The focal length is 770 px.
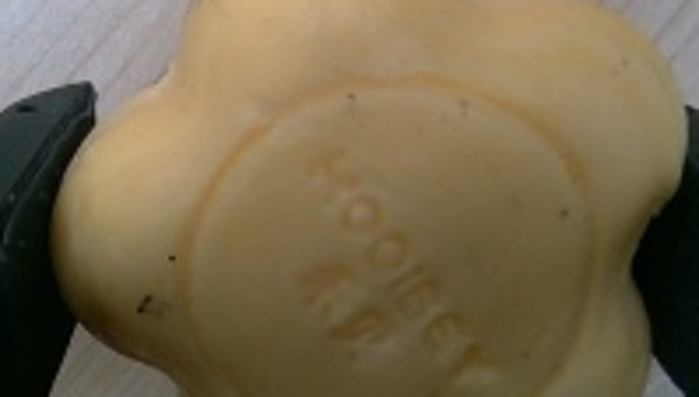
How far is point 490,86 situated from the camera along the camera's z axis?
6.8 cm

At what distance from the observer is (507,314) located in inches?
2.87

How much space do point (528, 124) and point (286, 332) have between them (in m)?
0.028

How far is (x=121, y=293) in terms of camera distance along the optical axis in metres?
0.071

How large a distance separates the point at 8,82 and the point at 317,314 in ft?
0.242

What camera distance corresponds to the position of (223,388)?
2.90 inches

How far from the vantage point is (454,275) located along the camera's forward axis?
70 mm

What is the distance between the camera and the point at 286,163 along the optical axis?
2.61 inches

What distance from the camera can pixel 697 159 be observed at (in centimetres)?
8.3

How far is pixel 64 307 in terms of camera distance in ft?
0.273

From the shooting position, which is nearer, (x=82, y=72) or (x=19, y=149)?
(x=19, y=149)

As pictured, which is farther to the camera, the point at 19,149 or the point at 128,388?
the point at 128,388

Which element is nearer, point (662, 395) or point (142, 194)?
point (142, 194)

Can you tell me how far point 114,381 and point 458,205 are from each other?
0.084 meters

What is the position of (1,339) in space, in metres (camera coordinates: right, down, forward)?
(-0.033, 0.013, 0.070)

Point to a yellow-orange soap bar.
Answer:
[370, 216]

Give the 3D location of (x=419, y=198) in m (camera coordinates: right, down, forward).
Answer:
(0.006, 0.000, 0.067)

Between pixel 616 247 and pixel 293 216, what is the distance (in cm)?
3.2
